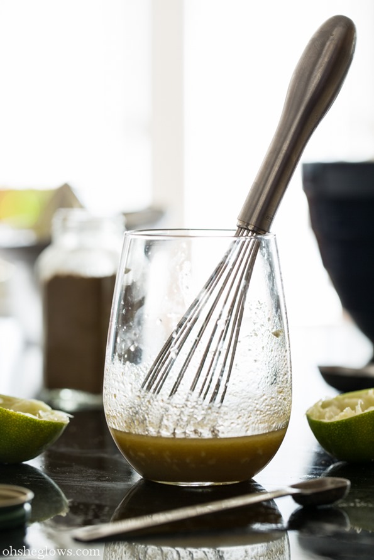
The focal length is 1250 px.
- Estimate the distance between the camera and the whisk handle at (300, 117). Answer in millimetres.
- 544mm
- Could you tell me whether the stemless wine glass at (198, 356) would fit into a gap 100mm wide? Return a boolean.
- true
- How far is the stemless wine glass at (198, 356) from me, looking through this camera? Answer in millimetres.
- 544mm
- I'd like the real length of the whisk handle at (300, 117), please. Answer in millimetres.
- 101mm
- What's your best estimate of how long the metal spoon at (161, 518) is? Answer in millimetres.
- 112mm
